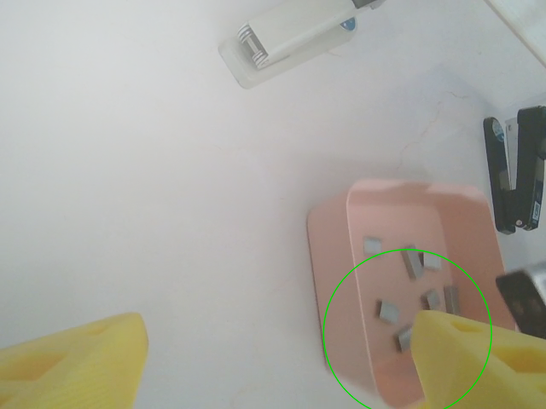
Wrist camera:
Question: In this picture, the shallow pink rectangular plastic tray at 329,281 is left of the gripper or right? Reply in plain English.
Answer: Pretty sure it's right.

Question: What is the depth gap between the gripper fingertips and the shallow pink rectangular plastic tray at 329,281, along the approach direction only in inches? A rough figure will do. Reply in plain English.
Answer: 4 inches.

